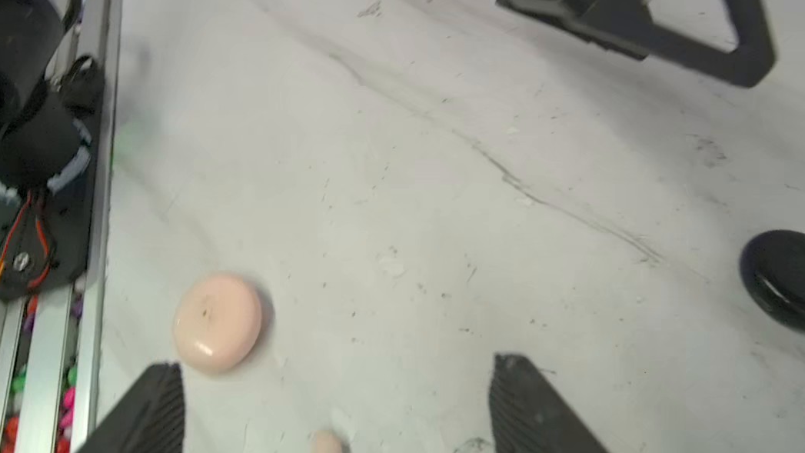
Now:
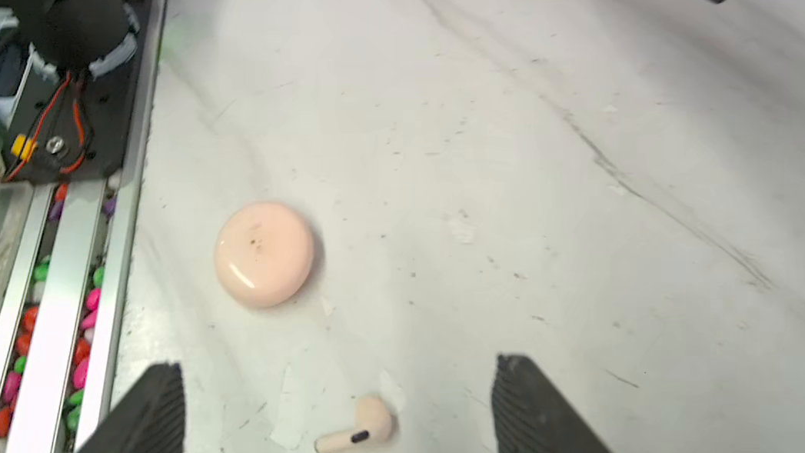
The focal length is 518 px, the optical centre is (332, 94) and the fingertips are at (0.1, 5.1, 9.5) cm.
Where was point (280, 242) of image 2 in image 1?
[230, 308]
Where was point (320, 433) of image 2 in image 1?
out of view
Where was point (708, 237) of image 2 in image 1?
[604, 227]
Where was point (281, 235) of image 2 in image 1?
[230, 302]
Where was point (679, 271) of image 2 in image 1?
[582, 262]
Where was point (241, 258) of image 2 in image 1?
[197, 331]
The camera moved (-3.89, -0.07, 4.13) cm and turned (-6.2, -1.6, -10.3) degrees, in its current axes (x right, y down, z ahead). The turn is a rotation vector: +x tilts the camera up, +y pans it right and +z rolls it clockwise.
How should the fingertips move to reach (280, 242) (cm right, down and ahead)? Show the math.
In image 1: (230, 308)
Lens distortion: small
Corrected for the turn = (230, 308) rotated by (6.2, 1.6, 10.3) degrees = (218, 225)
Shift in x = 218 - 280 = -62 px
Pixels from centre = 218 - 332 = -114 px
Depth = (focal length * move right - pixels from centre * move ahead) / shift = (518 * (-3.89) - (-114) * 4.13) / (-62) = (-2015.02 - (-470.82)) / (-62) = -1544.2 / (-62) = 24.9 cm
Right of the camera ≈ -2.5 cm
Down from the camera ≈ 6.7 cm
Offset = (right, down, depth) - fingertips = (-2.5, 6.7, 24.9) - (0.1, 5.1, 9.5) = (-2.6, 1.6, 15.4) cm
Between the fingers? no
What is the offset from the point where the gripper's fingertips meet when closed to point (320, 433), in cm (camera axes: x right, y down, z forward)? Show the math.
In image 1: out of view, so can't triangulate
Depth ≈ 22.2 cm
Right of the camera ≈ -0.5 cm
Down from the camera ≈ 13.6 cm
Offset = (right, down, depth) - fingertips = (-0.5, 13.6, 22.2) - (0.1, 5.1, 9.5) = (-0.6, 8.5, 12.7) cm
Between the fingers? no
